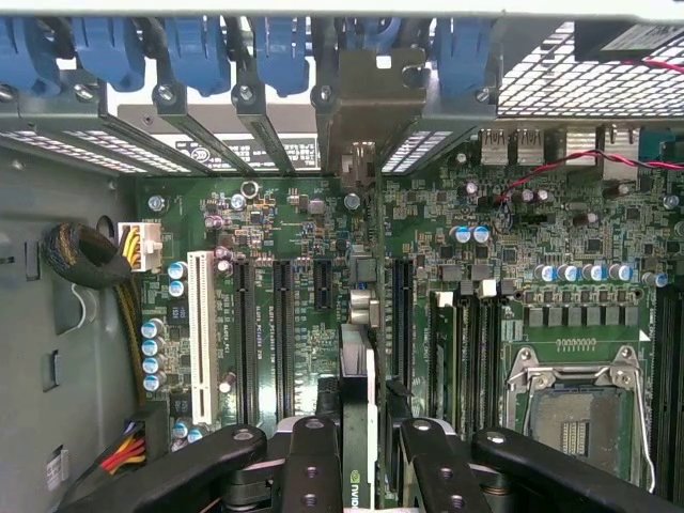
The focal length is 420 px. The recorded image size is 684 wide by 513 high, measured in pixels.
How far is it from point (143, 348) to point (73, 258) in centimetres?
7.5

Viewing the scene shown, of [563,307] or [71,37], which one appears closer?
[71,37]

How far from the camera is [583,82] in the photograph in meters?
0.14

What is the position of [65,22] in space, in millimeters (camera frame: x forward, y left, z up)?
(96, 63, 55)

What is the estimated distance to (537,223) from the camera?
0.719ft

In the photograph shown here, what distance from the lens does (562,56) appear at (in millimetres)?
118

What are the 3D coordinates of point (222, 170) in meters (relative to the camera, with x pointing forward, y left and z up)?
(0.206, 0.058, 0.045)

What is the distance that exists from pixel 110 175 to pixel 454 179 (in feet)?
0.56

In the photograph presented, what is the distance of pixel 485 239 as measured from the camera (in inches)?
8.52

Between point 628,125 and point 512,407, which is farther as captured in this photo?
point 512,407

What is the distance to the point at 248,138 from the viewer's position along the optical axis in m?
0.14

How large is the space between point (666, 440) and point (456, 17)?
0.27m

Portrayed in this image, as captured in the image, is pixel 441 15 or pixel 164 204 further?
pixel 164 204

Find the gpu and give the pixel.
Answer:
(358, 374)

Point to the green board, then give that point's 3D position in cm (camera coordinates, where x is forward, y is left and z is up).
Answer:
(289,214), at (21.8, 2.7, 2.4)

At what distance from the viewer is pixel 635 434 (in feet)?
0.75

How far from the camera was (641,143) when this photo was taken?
21.1cm

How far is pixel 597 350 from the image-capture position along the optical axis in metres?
0.23

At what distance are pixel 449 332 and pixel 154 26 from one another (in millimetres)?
185
